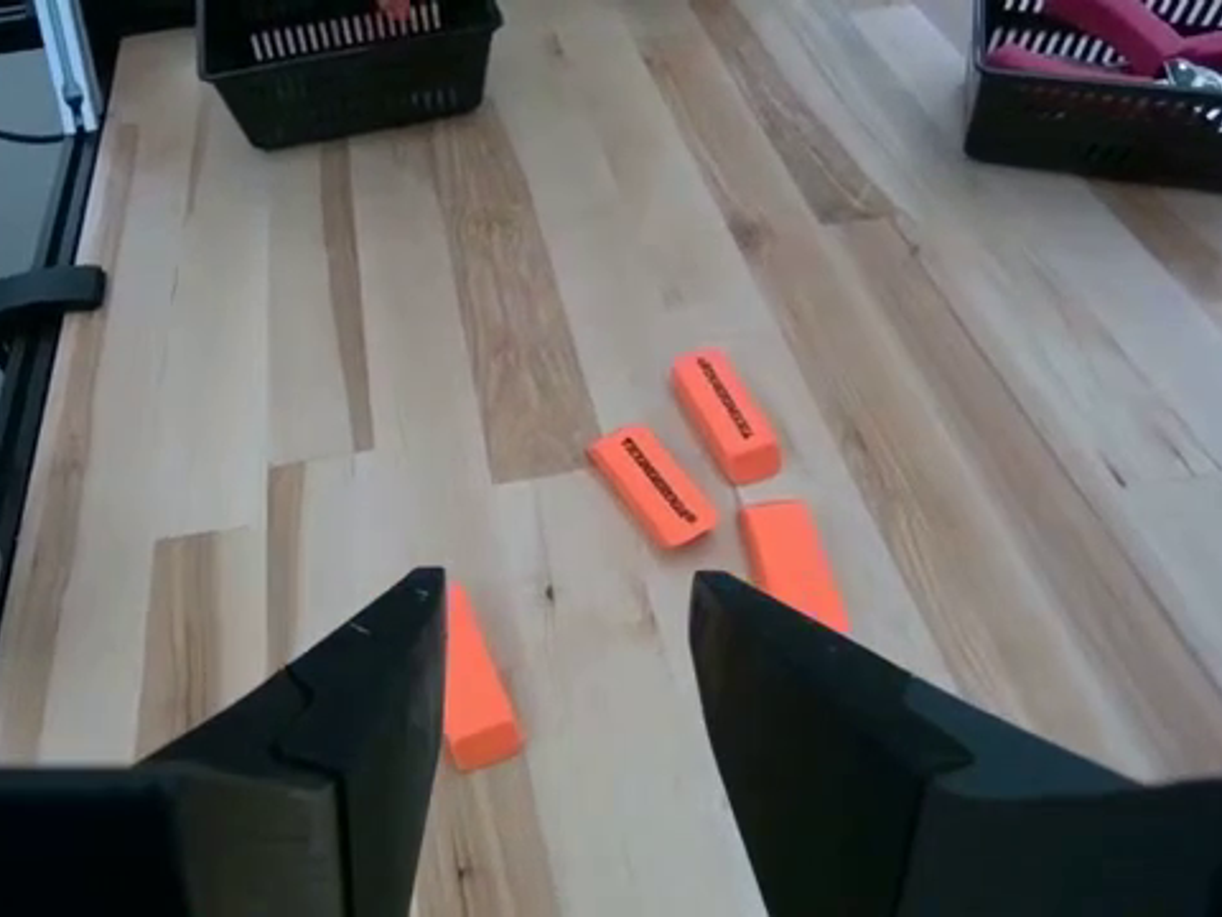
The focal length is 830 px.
object length the orange eraser at column 721, row 406 (cm) ... 5.9
